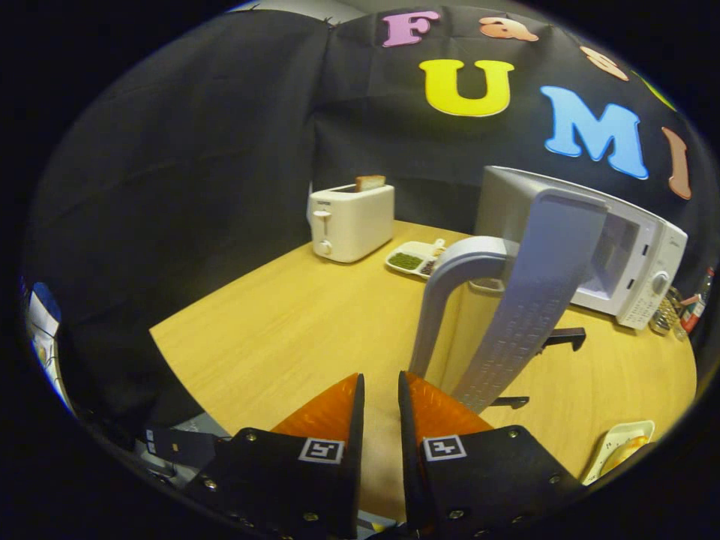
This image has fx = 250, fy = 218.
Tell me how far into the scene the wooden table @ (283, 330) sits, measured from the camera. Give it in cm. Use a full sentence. From where the picture was taken, the wooden table @ (283, 330) is about 35.2 cm away.
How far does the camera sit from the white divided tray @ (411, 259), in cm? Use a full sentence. The distance from the camera to the white divided tray @ (411, 259) is 50.3 cm.
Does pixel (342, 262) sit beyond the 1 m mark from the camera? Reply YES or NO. NO
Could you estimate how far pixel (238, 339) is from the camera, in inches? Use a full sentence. In this image, the depth of pixel (238, 339) is roughly 13.3 in.
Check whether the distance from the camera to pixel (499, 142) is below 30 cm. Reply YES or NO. NO
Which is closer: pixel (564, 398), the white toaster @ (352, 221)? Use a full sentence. In the comparison between pixel (564, 398) and the white toaster @ (352, 221), the closer to the camera is pixel (564, 398).
